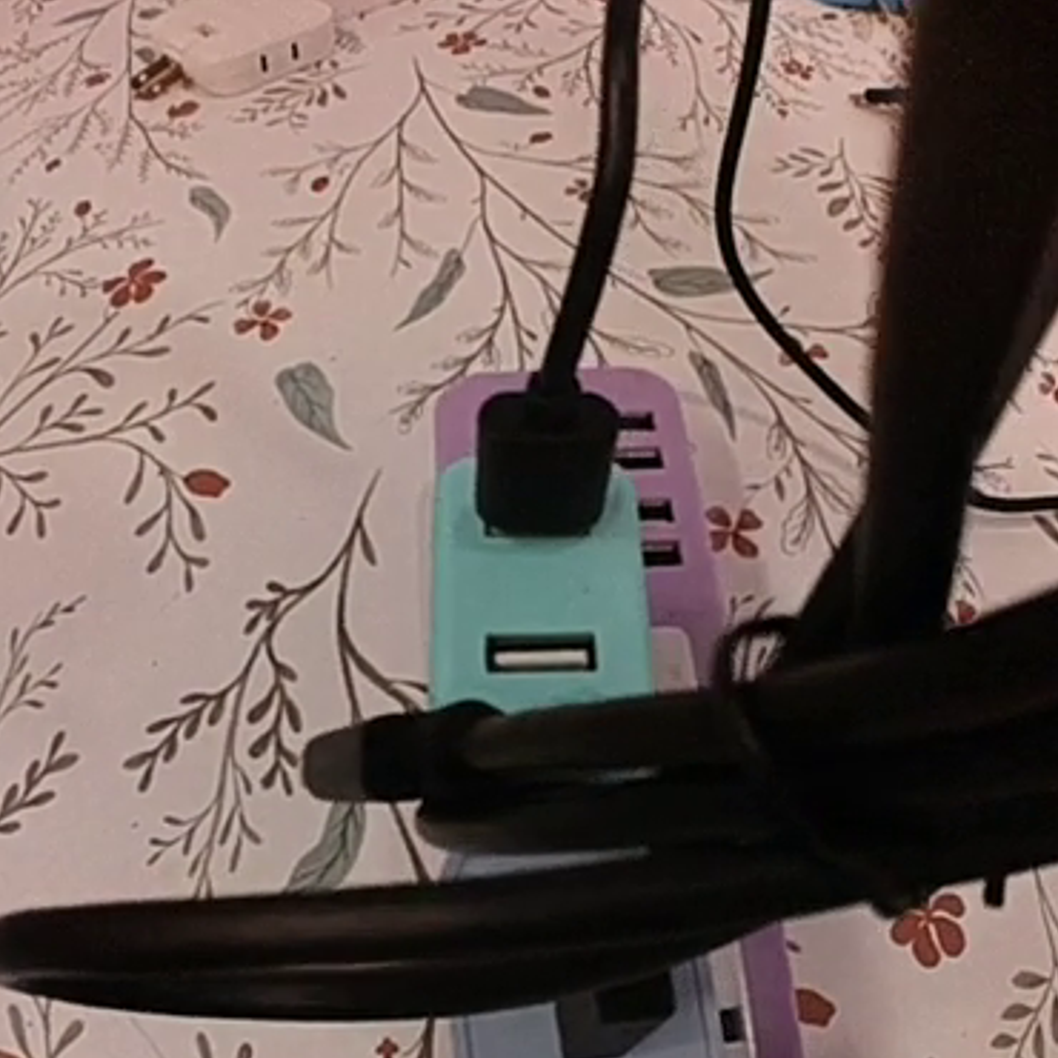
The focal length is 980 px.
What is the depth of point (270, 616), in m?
0.194
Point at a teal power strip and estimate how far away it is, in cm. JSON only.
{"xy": [536, 616], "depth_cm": 11.0}
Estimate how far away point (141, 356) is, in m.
0.225
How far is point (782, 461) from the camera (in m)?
0.222
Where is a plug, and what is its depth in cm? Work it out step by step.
Pixel: (541, 444)
Opposite edges: (478, 460), (609, 467)
Size in pixels = √((609 - 478)² + (467 - 460)²) = 131 px
Physical size ≈ 1.4 cm
Distance from the camera = focal length · physical size / size in pixels = 980 · 1.4 / 131 = 10.5 cm
